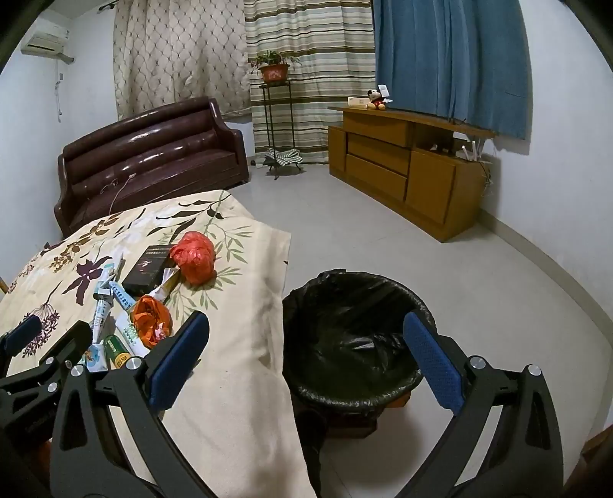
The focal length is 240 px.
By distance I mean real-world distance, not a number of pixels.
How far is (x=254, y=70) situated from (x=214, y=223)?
93.88 inches

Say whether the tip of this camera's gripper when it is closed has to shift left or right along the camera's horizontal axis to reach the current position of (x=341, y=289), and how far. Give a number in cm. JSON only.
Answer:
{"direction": "right", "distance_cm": 6.0}

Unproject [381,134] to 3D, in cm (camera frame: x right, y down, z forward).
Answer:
(48.1, -73.3, 135.5)

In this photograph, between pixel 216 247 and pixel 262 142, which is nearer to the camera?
pixel 216 247

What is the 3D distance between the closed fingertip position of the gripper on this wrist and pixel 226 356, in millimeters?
111

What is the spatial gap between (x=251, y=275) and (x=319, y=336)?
8.12 inches

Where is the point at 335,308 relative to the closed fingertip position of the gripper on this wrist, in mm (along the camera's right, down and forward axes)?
(51, 75, 291)

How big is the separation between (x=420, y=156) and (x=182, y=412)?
143.3cm

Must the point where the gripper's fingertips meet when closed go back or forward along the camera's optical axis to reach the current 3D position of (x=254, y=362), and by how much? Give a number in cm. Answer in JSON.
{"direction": "forward", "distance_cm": 6.0}

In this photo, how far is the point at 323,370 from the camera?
1.140 feet

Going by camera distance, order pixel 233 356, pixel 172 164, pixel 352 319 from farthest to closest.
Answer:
pixel 172 164
pixel 352 319
pixel 233 356

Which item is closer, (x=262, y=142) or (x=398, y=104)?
(x=398, y=104)

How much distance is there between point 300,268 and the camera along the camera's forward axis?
3.854 feet

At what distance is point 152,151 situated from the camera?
185.7 centimetres

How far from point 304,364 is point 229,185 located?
6.649 ft

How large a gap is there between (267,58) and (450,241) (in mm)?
2095

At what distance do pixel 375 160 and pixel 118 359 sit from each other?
171.0cm

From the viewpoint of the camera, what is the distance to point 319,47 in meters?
1.712

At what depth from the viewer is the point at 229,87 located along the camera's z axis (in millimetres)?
2105

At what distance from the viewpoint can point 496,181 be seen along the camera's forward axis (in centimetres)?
117.6

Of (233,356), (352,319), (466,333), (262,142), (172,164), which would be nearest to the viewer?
(233,356)

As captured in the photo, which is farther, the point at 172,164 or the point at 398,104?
the point at 172,164

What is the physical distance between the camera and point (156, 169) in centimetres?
182.8

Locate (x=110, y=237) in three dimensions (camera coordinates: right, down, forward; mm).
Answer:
(-426, -22, 383)

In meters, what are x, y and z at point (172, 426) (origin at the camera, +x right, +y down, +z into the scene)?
(-0.109, 0.146, 0.128)

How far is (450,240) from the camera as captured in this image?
4.143ft

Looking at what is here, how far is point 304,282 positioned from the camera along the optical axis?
1.090 m
